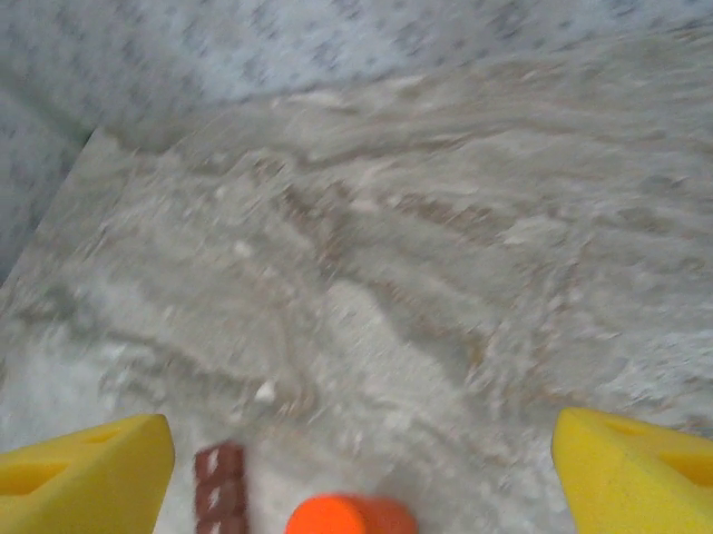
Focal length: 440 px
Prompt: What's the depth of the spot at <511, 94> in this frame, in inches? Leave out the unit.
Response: 18.9

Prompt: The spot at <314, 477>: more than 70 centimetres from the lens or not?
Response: no

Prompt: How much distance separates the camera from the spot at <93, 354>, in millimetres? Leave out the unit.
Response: 524

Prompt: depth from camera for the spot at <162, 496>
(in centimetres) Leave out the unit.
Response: 9.0

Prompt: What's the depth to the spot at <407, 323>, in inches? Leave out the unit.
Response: 15.6

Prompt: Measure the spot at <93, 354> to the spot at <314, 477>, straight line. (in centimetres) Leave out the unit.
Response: 33.6

